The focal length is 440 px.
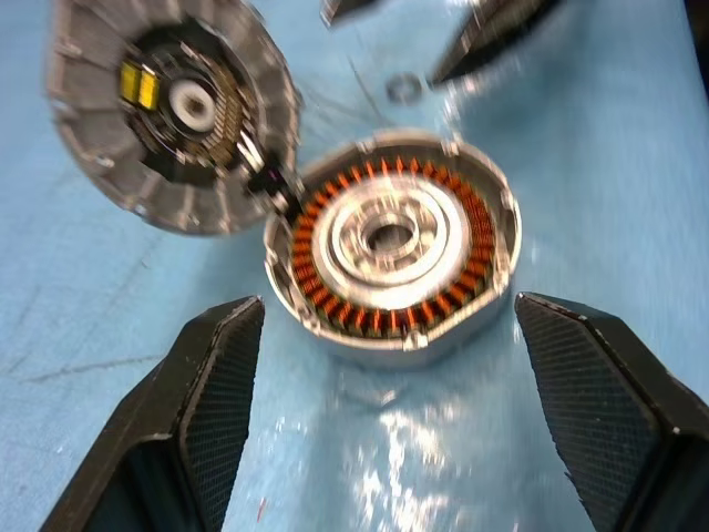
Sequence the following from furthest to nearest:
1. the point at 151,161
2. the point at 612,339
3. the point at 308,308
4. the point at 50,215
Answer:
the point at 50,215, the point at 308,308, the point at 151,161, the point at 612,339

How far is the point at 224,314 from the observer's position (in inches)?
3.46

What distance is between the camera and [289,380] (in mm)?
177

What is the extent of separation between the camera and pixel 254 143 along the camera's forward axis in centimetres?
17.0

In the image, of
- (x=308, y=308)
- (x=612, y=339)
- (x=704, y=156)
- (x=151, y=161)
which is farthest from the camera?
(x=704, y=156)

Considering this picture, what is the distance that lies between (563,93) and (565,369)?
0.191 m

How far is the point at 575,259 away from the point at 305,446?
0.132m

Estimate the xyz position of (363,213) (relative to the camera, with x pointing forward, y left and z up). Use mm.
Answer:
(175, -4, 23)

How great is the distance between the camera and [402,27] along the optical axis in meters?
0.277

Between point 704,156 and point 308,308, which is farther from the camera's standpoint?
point 704,156

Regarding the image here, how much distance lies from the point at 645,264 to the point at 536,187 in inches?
2.18

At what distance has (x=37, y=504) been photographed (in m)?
0.172

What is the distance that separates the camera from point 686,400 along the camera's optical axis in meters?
0.063

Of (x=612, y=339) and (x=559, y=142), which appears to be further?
(x=559, y=142)

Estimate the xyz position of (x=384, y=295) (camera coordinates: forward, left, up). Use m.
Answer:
(0.157, -0.011, -0.009)

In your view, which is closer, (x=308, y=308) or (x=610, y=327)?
(x=610, y=327)

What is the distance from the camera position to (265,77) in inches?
6.70

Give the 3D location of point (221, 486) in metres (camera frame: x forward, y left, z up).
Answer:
(0.075, 0.023, -0.038)

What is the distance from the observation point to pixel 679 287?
165mm

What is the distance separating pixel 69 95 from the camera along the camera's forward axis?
120 millimetres

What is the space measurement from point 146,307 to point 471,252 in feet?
0.503

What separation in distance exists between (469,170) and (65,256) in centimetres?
21.6

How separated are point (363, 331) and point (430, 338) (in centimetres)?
2.3
